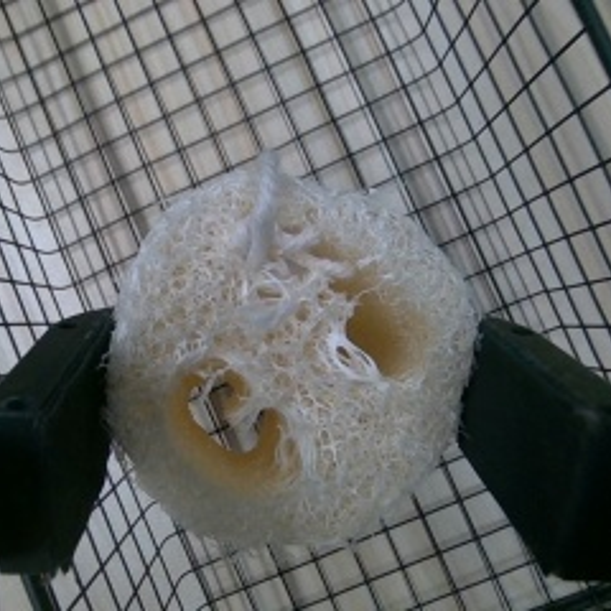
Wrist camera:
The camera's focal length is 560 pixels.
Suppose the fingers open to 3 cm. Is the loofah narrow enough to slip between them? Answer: no
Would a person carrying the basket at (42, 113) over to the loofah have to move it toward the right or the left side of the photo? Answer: right
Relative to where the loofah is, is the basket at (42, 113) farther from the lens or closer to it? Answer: farther
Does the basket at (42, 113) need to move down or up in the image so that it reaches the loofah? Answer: down
